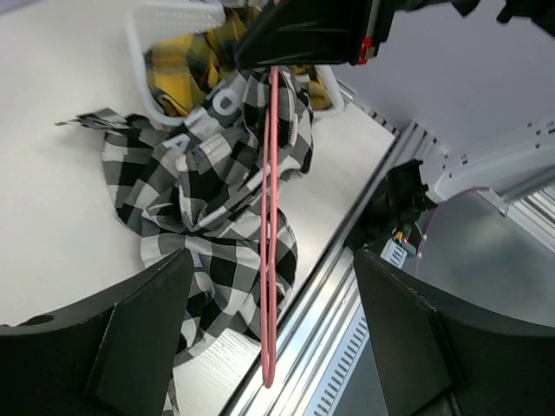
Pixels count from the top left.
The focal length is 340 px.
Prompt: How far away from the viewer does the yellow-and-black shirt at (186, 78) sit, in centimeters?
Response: roughly 52.3 centimeters

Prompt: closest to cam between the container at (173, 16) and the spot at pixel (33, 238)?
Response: the spot at pixel (33, 238)

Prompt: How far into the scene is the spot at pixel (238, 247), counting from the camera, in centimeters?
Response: roughly 49.7 centimeters

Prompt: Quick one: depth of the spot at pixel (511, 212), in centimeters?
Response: roughly 81.1 centimeters

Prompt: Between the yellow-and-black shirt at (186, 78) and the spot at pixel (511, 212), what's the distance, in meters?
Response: roughly 0.792 meters

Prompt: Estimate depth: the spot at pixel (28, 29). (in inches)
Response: roughly 23.3 inches

